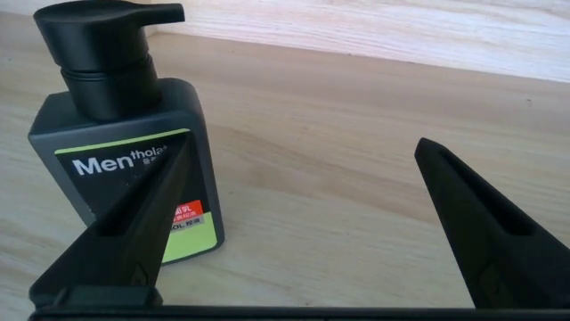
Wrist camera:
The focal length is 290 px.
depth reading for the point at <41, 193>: 8 in
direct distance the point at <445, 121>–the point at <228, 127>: 9 in
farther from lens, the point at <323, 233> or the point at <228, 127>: The point at <228, 127>
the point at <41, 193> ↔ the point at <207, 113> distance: 6 in
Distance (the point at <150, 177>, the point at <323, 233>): 5 in
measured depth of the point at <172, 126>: 5 in
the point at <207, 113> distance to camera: 11 in
